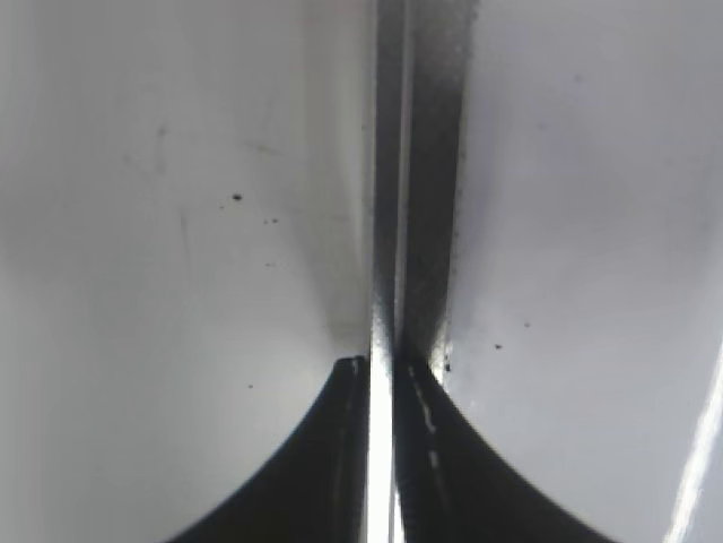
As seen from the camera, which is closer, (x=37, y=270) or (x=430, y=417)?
(x=430, y=417)

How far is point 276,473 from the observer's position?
0.077m

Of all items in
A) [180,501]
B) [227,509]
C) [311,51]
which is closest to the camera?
[227,509]

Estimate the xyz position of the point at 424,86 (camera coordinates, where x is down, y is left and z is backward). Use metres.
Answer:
(-0.033, -0.012, -0.111)

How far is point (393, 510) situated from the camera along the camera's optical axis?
0.477ft

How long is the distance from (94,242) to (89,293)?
0.013 meters

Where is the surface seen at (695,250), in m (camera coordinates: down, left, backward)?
(-0.001, -0.073, -0.122)

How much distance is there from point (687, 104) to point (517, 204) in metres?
0.037

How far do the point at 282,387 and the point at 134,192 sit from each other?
2.26 inches

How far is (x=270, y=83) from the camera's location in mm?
112

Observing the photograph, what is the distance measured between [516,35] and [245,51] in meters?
0.053

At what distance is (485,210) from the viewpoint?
0.395ft

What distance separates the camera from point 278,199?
0.121 m

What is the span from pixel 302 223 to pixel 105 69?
5.0 cm

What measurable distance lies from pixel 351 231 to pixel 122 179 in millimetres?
50

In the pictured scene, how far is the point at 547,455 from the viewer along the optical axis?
0.143 metres

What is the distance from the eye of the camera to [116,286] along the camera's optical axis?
130mm

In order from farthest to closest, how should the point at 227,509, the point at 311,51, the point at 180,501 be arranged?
1. the point at 180,501
2. the point at 311,51
3. the point at 227,509

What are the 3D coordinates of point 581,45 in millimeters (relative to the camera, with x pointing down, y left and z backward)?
(-40, -42, -108)

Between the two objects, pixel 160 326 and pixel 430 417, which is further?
pixel 160 326

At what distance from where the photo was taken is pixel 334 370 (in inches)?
4.39

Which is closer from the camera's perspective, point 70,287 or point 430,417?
point 430,417

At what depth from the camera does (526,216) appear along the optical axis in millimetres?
121
